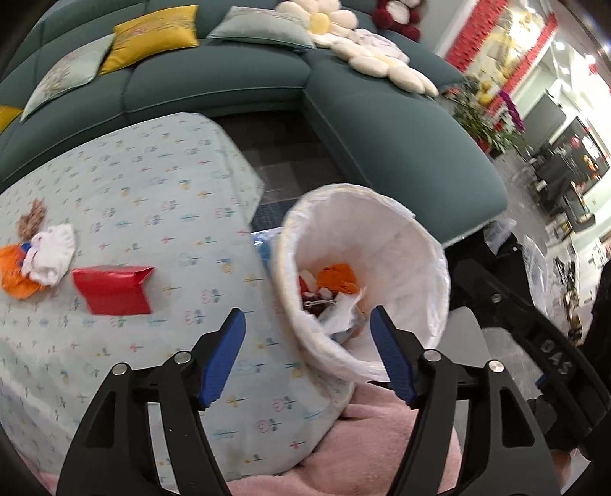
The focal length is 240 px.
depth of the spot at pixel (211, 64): 58.4 cm
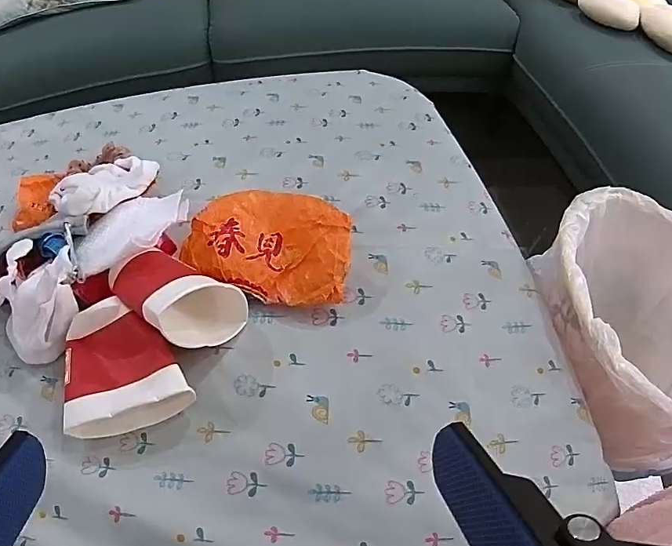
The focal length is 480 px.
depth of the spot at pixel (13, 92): 80.1 cm
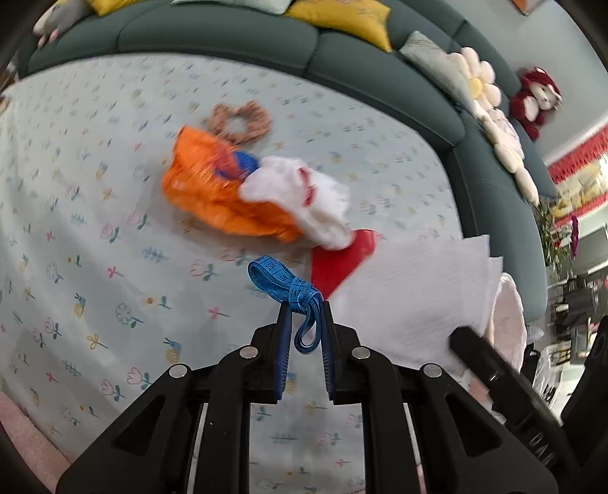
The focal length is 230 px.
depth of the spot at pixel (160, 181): 19.1 cm
